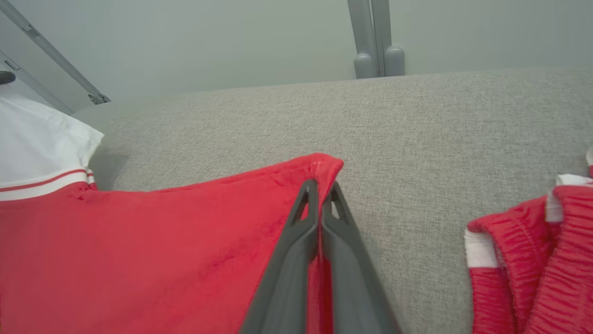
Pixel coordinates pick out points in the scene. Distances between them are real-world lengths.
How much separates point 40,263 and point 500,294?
0.303 m

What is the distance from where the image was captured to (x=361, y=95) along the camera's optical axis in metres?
0.234

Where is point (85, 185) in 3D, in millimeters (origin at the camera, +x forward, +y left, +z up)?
(246, 197, -17)

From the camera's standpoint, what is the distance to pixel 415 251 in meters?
0.133

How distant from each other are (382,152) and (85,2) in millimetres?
782

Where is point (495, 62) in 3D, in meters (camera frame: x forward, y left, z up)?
(0.405, -0.333, 0.175)

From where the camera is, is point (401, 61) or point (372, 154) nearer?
point (372, 154)

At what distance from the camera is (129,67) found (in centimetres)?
71.8

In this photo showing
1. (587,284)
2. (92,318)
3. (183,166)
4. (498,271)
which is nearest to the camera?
(587,284)

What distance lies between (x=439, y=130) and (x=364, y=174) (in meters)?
0.065

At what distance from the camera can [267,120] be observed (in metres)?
0.250

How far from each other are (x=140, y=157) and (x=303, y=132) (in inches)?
7.15

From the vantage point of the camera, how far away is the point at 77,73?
0.808m

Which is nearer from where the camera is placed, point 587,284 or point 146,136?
point 587,284

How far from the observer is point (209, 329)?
0.431 ft

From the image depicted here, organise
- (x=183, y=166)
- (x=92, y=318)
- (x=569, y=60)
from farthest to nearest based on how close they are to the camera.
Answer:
(x=569, y=60)
(x=183, y=166)
(x=92, y=318)

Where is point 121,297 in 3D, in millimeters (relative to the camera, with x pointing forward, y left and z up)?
(160, 107, -80)

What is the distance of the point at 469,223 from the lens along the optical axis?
0.121 meters

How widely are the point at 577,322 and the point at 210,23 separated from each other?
63.9 centimetres

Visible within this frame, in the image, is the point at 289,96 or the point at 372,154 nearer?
the point at 372,154

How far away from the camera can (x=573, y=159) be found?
13.6 cm

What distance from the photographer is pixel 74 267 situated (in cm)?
18.9

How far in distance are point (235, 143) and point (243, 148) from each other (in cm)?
1.4
